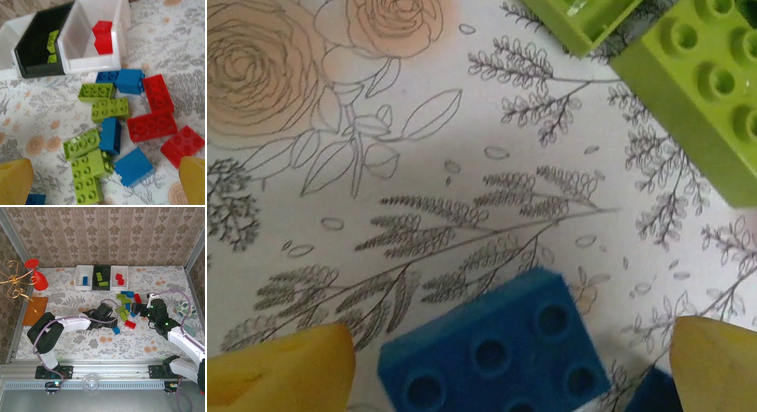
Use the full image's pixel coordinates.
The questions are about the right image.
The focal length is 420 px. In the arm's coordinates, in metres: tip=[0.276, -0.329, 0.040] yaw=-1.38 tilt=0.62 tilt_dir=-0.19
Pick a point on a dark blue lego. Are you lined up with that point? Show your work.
Dark blue lego: at (495, 360)
Spot straight below the gripper: (510, 340)
Offset right in the picture ≈ -0.003 m
Offset up in the picture ≈ -0.005 m
Picture right, in the arm's axes = (cos(yaw), sin(yaw)) = (cos(-1.38), sin(-1.38)) = (0.190, -0.982)
Picture up, in the arm's axes = (-sin(yaw), cos(yaw)) = (0.982, 0.190)
Move = offset right × picture right + offset up × picture up = -0.003 × (0.190, -0.982) + (-0.005) × (0.982, 0.190) = (-0.005, 0.002) m
Target = tip + move = (0.276, -0.329) + (-0.005, 0.002) = (0.271, -0.327) m
Distance to move = √((-0.005)² + 0.002²) = 0.005 m
Lined up (within 0.02 m)? 0.005 < 0.02, so yes
